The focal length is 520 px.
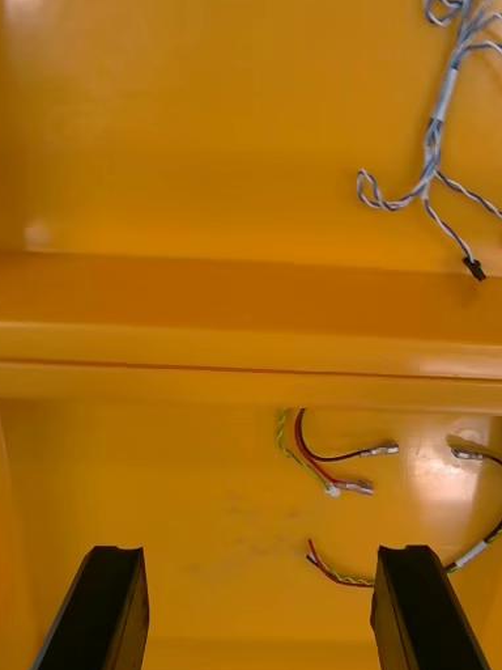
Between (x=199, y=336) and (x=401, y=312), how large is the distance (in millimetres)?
82

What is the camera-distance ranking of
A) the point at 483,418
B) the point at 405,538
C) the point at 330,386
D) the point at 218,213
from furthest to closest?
1. the point at 405,538
2. the point at 483,418
3. the point at 218,213
4. the point at 330,386

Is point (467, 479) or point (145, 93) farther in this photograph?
point (467, 479)

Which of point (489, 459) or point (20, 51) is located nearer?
point (20, 51)

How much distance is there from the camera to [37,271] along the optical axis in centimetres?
22.1

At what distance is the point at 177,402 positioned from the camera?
19.6cm

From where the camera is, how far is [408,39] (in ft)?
0.647

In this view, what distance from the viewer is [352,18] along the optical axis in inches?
7.64

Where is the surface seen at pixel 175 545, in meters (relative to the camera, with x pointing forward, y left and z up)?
(0.315, 0.045, -0.125)

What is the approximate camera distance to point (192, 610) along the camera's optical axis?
1.117ft

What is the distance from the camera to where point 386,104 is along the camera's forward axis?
0.682 feet

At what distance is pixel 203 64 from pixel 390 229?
0.107 m

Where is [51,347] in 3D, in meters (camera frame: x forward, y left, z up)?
(0.186, 0.071, -0.004)

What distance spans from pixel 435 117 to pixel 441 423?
0.156 meters

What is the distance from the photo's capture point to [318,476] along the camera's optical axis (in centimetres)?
29.0

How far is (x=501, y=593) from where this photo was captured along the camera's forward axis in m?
0.332

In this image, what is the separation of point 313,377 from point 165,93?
0.129m

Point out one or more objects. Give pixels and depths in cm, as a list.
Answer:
- yellow bin [156,480]: 29.4 cm
